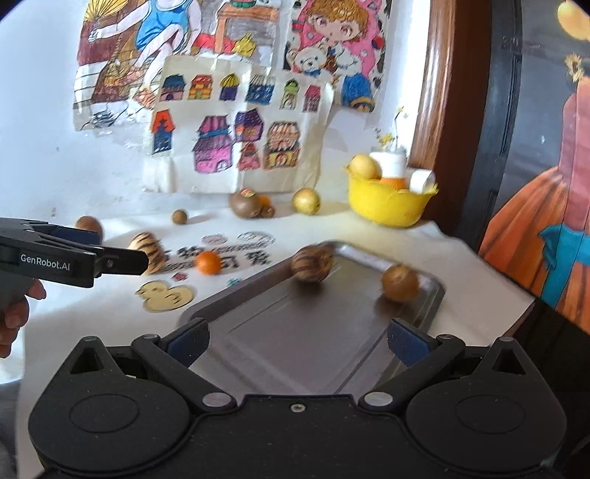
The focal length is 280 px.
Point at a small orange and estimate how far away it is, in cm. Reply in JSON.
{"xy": [207, 261], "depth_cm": 33.0}
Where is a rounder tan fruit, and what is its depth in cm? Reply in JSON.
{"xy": [400, 283], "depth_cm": 31.3}
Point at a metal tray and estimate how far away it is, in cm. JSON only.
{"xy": [283, 335], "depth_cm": 26.9}
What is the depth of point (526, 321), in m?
0.341
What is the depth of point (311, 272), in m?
0.331
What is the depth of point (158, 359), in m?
0.069
